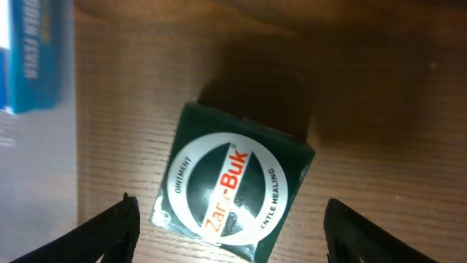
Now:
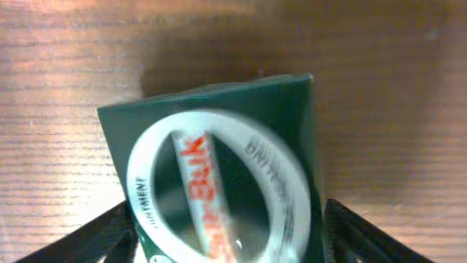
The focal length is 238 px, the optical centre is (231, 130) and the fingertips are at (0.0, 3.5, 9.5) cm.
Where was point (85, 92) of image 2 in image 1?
[168, 80]
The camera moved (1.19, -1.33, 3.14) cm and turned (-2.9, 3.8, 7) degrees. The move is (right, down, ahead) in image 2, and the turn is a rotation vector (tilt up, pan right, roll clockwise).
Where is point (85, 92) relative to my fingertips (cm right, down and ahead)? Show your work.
Match in image 1: (168, 80)
Lens distortion: small
Without the rotation = (168, 80) rotated by (2.9, -3.8, -7) degrees = (143, 75)
Disparity in x = 143 - 85 = 58 px
Pixels from centre = 143 - 231 = -88 px
Depth = (focal length * move right - pixels from centre * move ahead) / disparity = (238 * 1.19 - (-88) * 3.14) / 58 = (283.22 - (-276.32)) / 58 = 559.54 / 58 = 9.6 cm
Right of the camera = (x - centre x) * depth / focal length = (85 - 231) * 9.6 / 238 = -5.9 cm
Down from the camera = (y - centre y) * depth / focal length = (92 - 130) * 9.6 / 238 = -1.5 cm
Offset = (right, down, depth) - fingertips = (-5.9, -1.5, 9.6) - (0.0, 3.5, 9.5) = (-5.9, -5.0, 0.1) cm
Would the fingertips close on that exact spot? no
